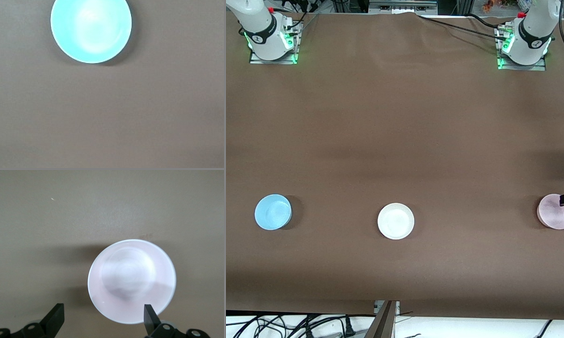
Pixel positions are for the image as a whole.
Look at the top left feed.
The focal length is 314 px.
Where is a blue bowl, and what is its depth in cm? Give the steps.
Pixel: (90, 22)
Endpoints: (50, 21), (132, 21)
Span in the image = 132 - 50 = 82 px
True span ≈ 12.3 cm
Distance = focal length × true span / span in the image = 314 × 12.3 / 82 = 47.1 cm
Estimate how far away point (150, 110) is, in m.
0.530
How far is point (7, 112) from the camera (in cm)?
53.1
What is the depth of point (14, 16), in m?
0.502
